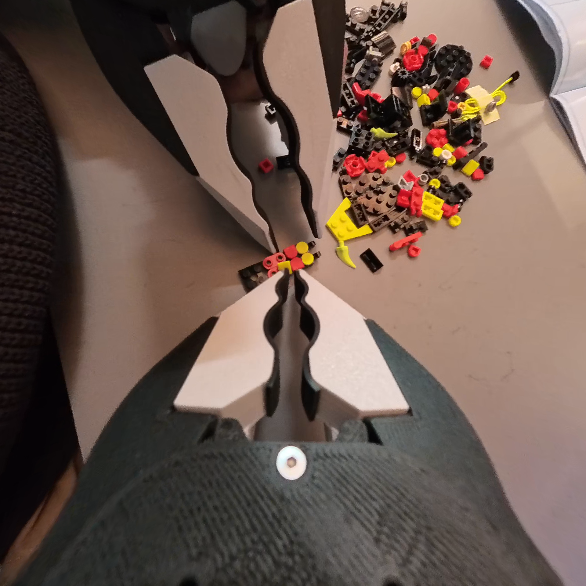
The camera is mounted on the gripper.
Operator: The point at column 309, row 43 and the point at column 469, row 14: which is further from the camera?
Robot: The point at column 469, row 14 sits farther back.
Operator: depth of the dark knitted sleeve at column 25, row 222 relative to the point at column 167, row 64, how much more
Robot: Roughly 2.2 centimetres farther from the camera.
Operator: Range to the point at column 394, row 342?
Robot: The point at column 394, row 342 sits about 8.4 centimetres away.
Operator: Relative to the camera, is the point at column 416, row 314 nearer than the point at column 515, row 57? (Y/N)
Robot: Y.
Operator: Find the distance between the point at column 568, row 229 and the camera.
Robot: 19.4 centimetres or so.
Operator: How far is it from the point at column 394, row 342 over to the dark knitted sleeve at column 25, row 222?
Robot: Around 17.1 centimetres, point to point.
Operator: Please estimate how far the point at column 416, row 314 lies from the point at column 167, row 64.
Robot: Somewhere around 18.6 centimetres.
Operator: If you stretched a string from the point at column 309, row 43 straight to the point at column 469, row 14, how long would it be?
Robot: My estimate is 24.1 centimetres.
